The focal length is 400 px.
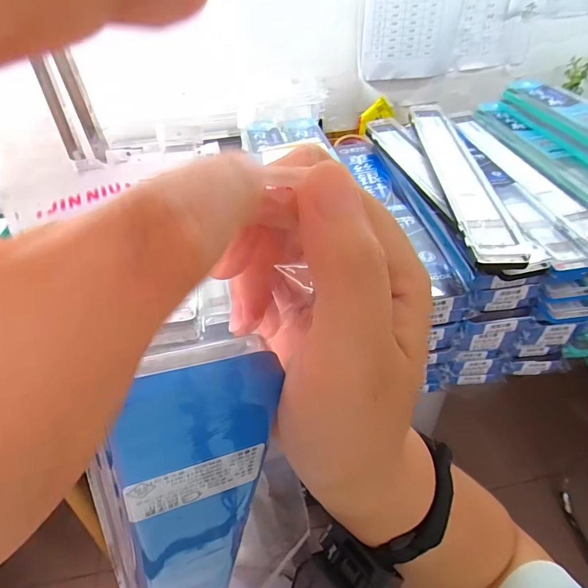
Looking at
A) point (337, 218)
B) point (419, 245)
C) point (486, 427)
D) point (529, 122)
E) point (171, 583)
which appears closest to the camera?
point (337, 218)

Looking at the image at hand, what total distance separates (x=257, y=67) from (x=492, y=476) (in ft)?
4.346

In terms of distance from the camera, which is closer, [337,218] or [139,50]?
[337,218]

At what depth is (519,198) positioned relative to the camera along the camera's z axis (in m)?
0.539

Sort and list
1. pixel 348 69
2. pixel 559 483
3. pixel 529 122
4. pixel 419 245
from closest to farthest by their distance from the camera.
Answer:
pixel 419 245 → pixel 529 122 → pixel 348 69 → pixel 559 483

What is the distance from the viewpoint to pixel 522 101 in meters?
0.645

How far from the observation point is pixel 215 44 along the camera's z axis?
0.827m

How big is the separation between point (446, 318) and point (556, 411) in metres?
0.896

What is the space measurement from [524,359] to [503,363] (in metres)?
0.043

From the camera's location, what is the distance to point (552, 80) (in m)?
0.867

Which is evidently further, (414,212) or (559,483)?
(559,483)

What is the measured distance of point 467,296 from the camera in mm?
453

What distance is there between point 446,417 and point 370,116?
3.133ft

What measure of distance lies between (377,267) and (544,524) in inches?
45.89

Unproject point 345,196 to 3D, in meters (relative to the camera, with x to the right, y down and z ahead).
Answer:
(0.012, -0.024, 0.098)

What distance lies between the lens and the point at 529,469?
1164 millimetres

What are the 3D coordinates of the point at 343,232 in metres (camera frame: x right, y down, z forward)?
(0.012, -0.015, 0.098)

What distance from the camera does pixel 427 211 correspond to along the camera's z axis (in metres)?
0.549

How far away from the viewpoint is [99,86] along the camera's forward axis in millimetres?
795

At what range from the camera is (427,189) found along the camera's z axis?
1.864ft

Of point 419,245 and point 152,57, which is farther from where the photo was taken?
point 152,57

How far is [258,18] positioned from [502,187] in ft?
1.952

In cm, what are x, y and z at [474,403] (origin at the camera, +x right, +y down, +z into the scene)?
(55.4, 33.6, 124.1)
